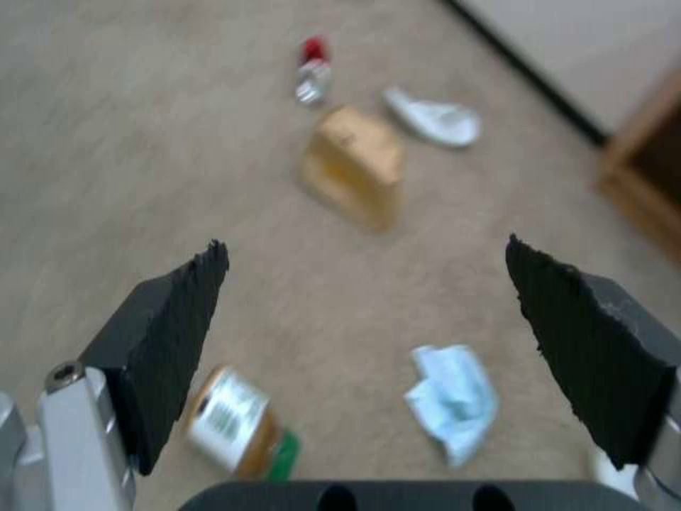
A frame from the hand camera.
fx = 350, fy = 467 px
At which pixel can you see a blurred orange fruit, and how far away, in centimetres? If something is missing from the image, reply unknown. unknown
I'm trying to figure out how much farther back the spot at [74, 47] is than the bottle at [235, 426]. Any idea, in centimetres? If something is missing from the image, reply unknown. 24.2 centimetres
